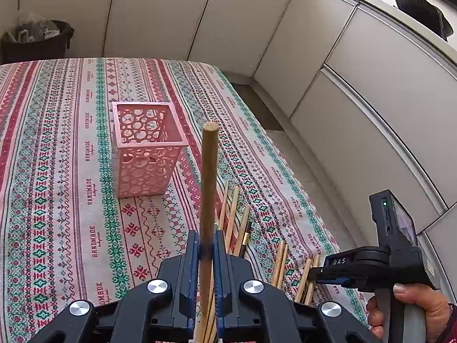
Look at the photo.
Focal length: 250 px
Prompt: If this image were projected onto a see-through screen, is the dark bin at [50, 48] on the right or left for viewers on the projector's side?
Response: left

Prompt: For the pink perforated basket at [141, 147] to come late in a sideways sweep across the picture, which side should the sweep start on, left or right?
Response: right

